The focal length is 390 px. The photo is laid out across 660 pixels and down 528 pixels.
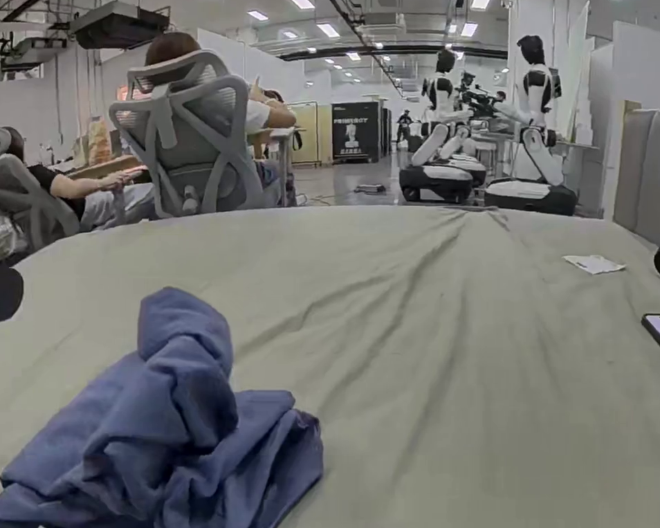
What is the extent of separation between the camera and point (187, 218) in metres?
1.232

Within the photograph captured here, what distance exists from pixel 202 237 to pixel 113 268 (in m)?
0.221

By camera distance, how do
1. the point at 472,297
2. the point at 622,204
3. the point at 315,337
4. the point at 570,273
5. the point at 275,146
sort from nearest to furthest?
1. the point at 315,337
2. the point at 472,297
3. the point at 570,273
4. the point at 622,204
5. the point at 275,146

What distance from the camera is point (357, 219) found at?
961mm

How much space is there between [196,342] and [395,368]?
0.685 feet

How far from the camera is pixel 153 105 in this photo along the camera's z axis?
1172mm

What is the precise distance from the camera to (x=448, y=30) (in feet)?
20.655

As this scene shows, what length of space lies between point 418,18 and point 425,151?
14.554 ft

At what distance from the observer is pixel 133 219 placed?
189.7cm

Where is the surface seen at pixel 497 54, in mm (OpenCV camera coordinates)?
(2602, -3797, 5944)

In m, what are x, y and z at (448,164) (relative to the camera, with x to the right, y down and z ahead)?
(1.184, -1.081, 3.971)

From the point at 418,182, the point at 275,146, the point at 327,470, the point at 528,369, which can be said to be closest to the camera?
the point at 327,470

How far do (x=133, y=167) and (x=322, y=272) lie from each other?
2065 millimetres

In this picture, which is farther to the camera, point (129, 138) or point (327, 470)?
point (129, 138)

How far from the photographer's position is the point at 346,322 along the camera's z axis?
0.447m

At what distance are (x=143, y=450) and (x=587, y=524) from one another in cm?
26.0

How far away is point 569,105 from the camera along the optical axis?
3.009m

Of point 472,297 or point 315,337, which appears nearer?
point 315,337

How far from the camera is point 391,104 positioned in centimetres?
682.0

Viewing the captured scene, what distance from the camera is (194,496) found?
0.183m

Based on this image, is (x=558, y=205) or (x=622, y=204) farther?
(x=558, y=205)

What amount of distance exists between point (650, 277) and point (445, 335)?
0.462m

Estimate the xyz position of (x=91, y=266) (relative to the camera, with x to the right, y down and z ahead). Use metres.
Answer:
(-0.565, -0.026, 0.849)
